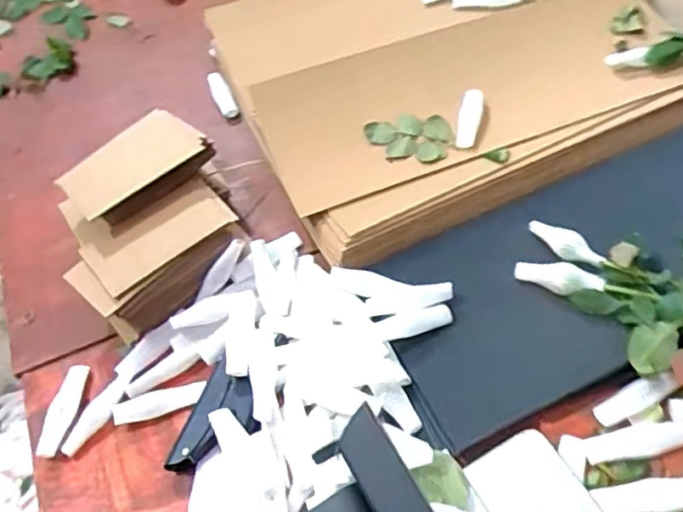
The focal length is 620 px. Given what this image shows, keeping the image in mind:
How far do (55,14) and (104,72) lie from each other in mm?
207

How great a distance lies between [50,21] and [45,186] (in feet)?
1.492

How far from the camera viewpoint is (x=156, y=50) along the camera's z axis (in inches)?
39.81

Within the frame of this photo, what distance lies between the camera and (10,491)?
1401 millimetres

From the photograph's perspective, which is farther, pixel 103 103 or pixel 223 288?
pixel 103 103

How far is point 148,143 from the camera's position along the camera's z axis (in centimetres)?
69.6

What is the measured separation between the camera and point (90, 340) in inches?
27.63

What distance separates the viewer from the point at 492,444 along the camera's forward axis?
554 mm

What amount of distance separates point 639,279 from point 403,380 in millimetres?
249

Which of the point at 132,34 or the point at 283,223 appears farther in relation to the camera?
the point at 132,34

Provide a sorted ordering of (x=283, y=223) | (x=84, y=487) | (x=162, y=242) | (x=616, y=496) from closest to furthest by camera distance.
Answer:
(x=616, y=496), (x=84, y=487), (x=162, y=242), (x=283, y=223)

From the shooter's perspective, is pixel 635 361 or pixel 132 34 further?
pixel 132 34

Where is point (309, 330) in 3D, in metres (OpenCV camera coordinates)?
(-0.032, 0.075, 0.628)

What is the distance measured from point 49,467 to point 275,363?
23.5cm

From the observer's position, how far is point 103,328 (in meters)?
0.707

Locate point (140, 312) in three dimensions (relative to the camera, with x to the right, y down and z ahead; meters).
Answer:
(-0.209, 0.059, 0.655)

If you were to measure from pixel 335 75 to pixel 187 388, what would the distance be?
0.462 m

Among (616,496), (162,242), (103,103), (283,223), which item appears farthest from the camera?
(103,103)

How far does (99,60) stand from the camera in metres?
1.048

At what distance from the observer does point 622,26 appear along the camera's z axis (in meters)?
0.841

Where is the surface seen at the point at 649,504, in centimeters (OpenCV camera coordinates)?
(25.7, 20.8, 51.8)

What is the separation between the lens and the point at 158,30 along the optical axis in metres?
1.036

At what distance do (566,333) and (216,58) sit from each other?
26.35 inches
